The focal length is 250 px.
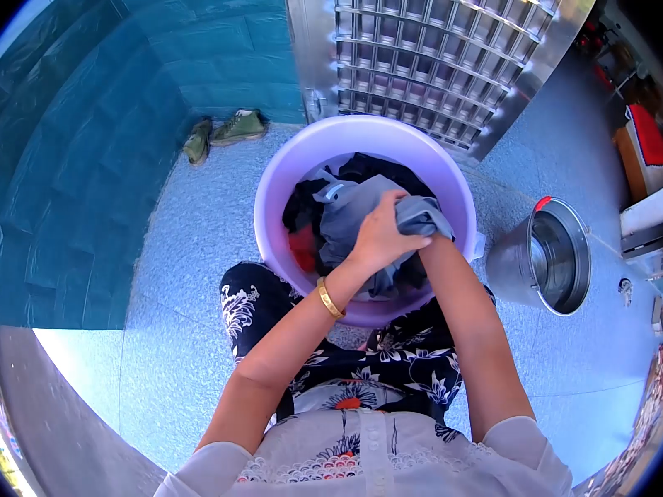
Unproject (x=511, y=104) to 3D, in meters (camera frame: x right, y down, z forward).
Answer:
(0.495, -0.395, 0.480)

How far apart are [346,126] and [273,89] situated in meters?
0.288

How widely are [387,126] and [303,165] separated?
267 mm

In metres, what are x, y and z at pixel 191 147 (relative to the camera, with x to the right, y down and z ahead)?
(-0.522, -0.383, 0.794)

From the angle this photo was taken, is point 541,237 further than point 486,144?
No

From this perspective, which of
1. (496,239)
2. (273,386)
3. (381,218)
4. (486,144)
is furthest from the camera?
(496,239)

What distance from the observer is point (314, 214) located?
28.44 inches

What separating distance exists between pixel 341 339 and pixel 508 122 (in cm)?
82.3

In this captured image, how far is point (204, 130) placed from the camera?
2.637ft

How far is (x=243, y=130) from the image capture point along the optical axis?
2.724 feet

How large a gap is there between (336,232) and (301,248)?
0.361 feet

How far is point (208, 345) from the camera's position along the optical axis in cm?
72.2

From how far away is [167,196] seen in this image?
842 millimetres

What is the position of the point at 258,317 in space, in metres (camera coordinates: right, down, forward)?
(-0.106, 0.101, 0.351)

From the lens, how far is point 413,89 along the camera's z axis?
0.600 meters

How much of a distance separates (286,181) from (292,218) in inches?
4.19

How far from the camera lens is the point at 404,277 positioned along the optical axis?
0.687m

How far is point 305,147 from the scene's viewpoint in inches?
26.42

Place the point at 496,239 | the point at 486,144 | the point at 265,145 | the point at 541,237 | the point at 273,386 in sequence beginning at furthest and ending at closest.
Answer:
the point at 265,145 → the point at 496,239 → the point at 486,144 → the point at 541,237 → the point at 273,386

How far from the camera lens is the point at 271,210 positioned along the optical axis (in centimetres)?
63.0

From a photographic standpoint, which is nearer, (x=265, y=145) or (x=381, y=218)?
(x=381, y=218)

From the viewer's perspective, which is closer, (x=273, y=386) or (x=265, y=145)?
(x=273, y=386)

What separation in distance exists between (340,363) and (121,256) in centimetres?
85.3
